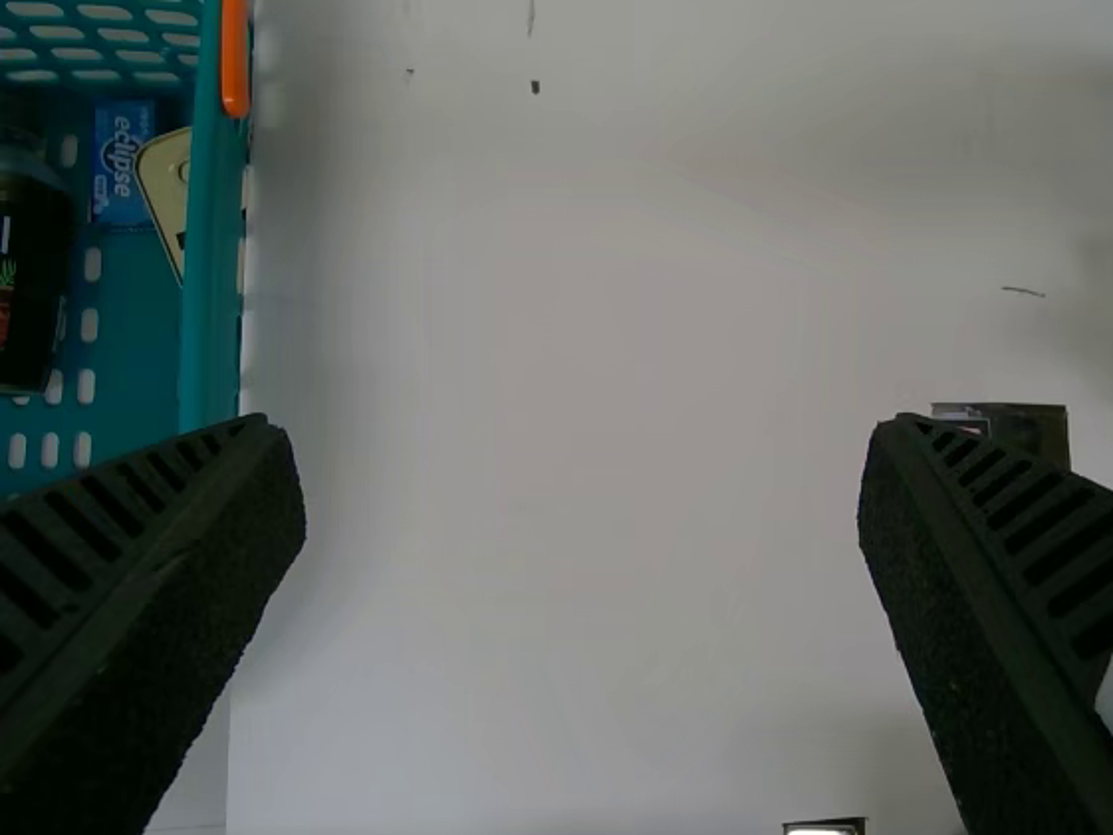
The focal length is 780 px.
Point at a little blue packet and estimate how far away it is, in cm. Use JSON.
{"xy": [120, 165], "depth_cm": 44.8}
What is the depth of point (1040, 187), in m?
0.388
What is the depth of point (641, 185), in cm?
36.4
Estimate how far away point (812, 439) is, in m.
0.359
